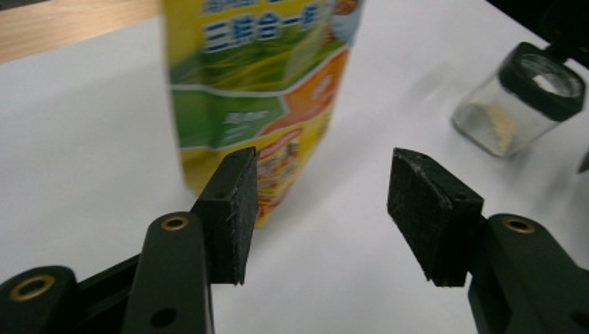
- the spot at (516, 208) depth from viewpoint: 30 centimeters.
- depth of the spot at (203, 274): 6 centimeters.
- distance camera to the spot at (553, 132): 37 centimeters.
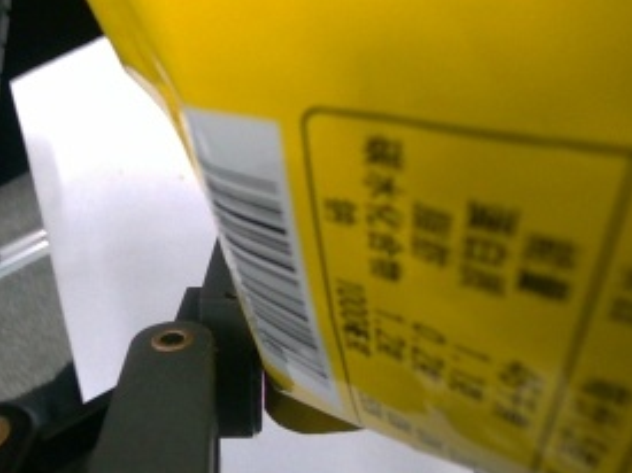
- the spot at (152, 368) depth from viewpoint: 7 centimeters.
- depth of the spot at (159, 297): 22 centimeters.
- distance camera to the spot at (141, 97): 31 centimeters.
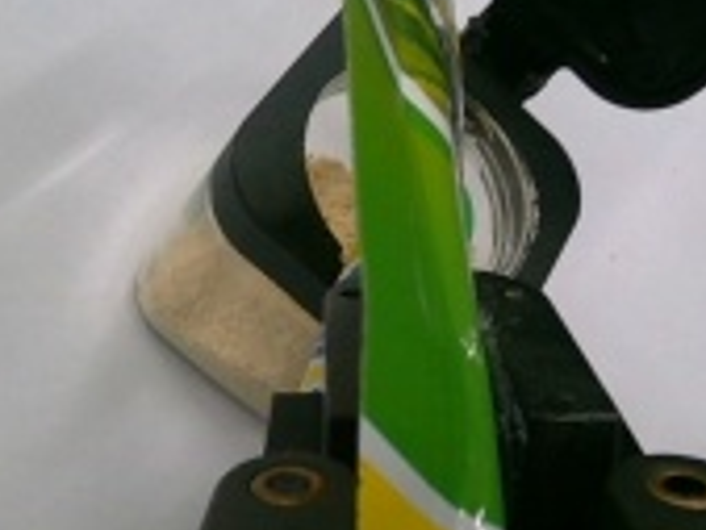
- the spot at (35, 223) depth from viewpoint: 24 centimeters.
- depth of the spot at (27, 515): 22 centimeters.
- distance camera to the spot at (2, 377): 22 centimeters.
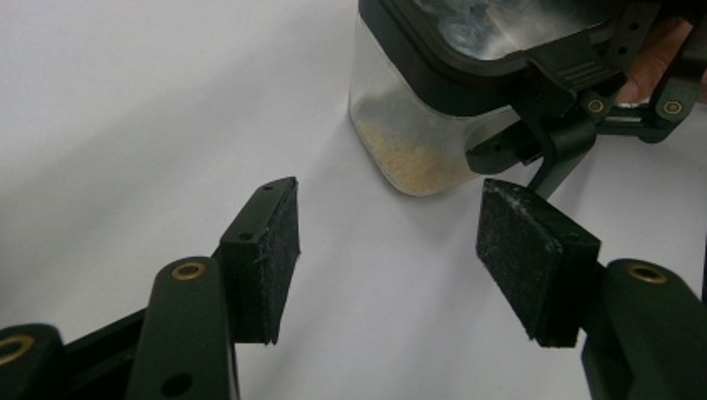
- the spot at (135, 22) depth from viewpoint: 20 centimeters.
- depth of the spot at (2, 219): 14 centimeters.
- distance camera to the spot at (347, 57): 22 centimeters.
